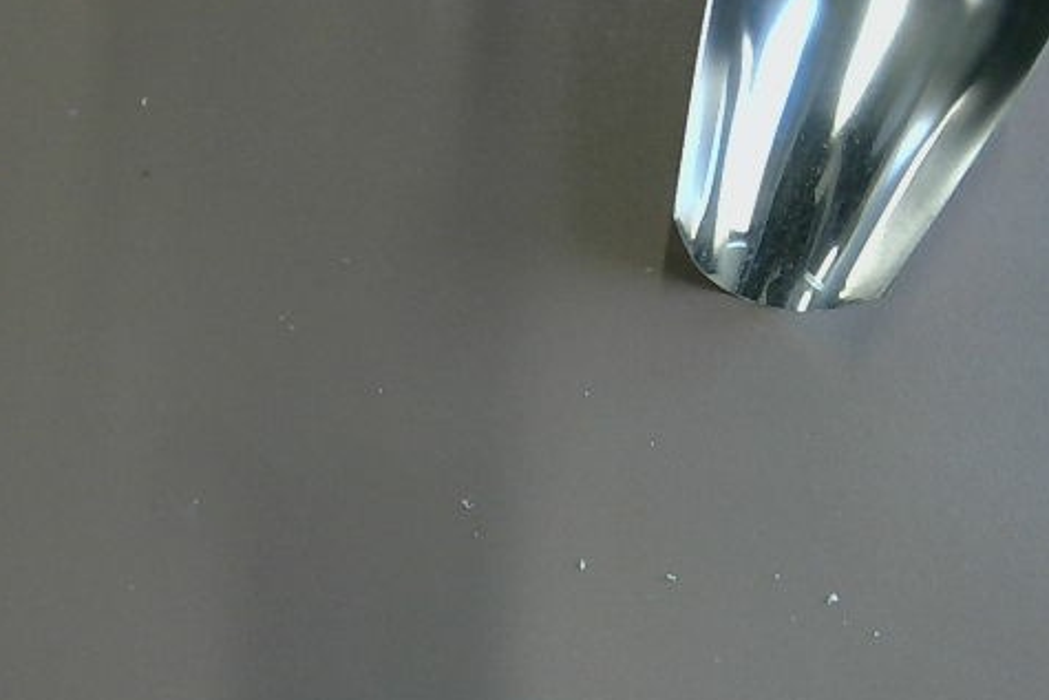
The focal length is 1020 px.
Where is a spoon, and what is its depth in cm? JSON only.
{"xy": [886, 1], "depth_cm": 29.8}
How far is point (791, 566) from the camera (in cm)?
32.5
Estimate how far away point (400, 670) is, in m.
0.332
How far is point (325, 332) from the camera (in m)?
0.332
